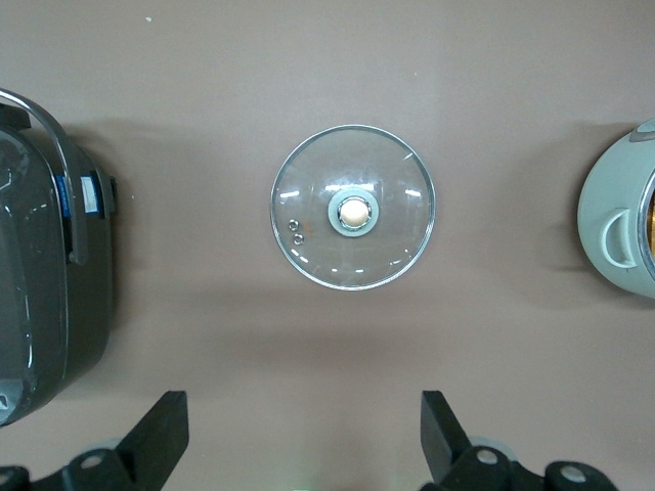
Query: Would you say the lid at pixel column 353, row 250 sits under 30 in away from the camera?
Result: yes
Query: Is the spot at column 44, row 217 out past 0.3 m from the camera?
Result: yes
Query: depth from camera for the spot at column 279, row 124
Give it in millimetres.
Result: ~563 mm
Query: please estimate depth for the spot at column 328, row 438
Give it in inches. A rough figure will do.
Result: ~25 in
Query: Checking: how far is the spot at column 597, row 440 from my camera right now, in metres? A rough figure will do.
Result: ~0.63 m
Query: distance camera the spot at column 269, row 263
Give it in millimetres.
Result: ~591 mm
